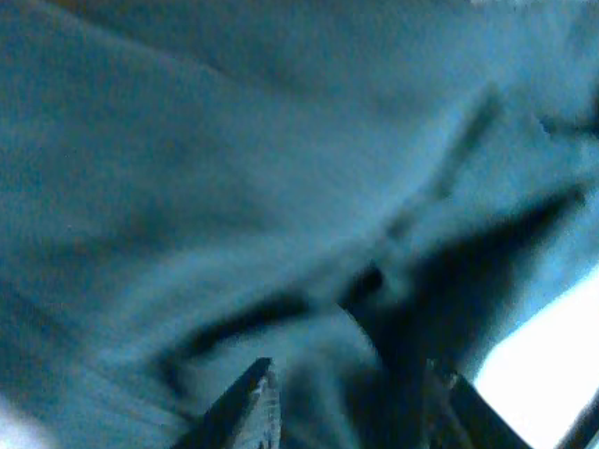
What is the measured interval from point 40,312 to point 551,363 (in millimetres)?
305

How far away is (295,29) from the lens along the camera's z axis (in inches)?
5.18

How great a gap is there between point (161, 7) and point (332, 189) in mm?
75

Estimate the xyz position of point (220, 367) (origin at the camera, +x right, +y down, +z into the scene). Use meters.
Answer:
(-0.027, 0.050, 0.164)

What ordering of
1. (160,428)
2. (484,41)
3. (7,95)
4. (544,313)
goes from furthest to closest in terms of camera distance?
(544,313) → (484,41) → (160,428) → (7,95)

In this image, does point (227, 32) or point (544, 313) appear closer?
point (227, 32)

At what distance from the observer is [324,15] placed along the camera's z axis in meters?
0.135

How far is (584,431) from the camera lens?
365mm

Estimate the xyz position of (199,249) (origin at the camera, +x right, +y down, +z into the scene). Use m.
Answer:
(-0.029, 0.007, 0.138)

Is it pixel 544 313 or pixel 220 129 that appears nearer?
pixel 220 129

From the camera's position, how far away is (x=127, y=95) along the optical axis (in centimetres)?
11.8

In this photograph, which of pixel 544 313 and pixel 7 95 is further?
pixel 544 313

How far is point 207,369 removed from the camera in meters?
0.162

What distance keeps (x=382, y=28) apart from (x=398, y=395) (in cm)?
15.6

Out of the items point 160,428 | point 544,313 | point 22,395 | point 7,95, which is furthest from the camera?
point 544,313

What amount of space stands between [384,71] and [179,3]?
0.069m

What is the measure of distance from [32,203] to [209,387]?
82 mm

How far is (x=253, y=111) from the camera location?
0.442 feet

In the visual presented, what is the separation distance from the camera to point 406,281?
218 mm

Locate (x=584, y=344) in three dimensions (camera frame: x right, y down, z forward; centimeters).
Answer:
(21.6, 9.1, 31.8)

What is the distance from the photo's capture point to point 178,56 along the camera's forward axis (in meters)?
0.122

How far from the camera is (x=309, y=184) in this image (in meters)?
0.151

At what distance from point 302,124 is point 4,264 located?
0.086m
